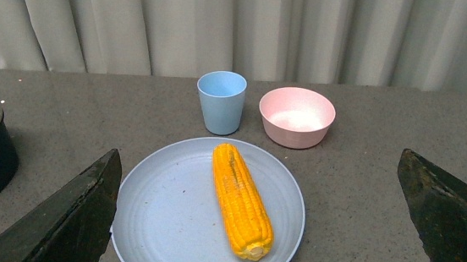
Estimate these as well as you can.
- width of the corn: 4.8 cm
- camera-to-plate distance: 40.6 cm
